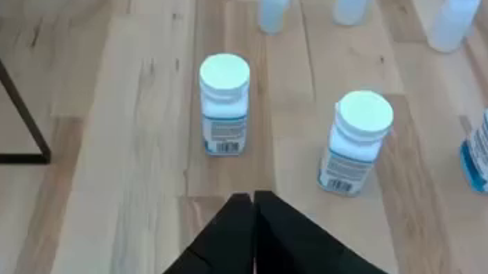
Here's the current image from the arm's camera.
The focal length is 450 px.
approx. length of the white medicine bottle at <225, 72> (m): 0.088
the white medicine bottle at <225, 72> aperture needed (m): 0.036
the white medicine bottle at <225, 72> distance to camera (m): 0.348
